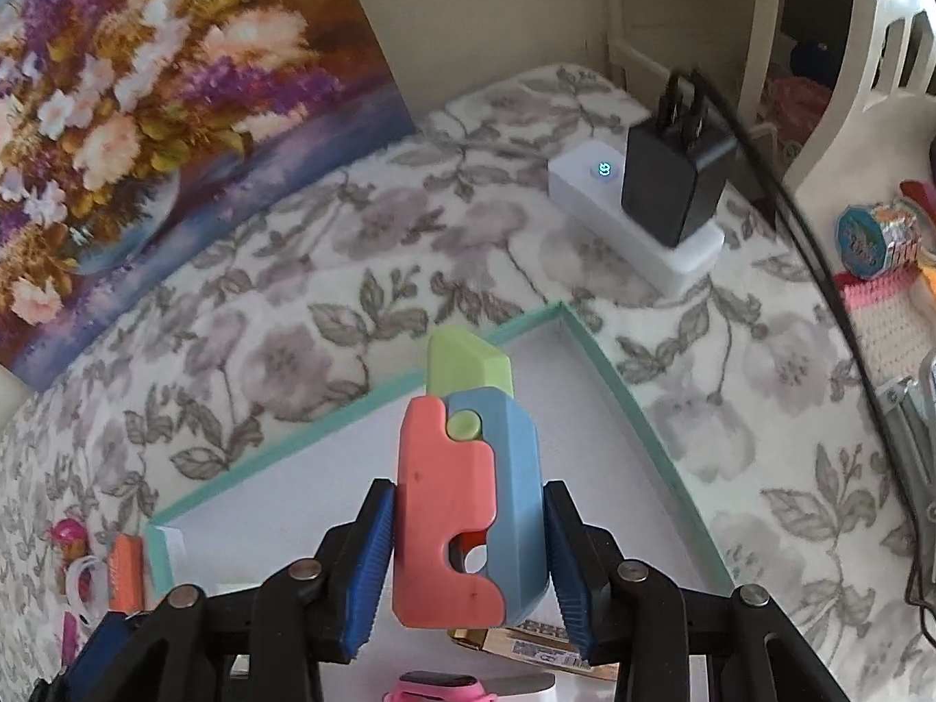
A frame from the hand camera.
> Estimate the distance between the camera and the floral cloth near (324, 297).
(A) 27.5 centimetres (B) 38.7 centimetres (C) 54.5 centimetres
(A) 27.5 centimetres
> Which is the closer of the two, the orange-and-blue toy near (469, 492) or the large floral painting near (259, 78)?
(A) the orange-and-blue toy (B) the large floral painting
(A) the orange-and-blue toy
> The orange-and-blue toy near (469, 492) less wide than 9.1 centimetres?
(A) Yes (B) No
(A) Yes
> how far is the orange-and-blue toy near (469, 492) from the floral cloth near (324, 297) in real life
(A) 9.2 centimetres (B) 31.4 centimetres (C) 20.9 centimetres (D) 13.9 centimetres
(C) 20.9 centimetres
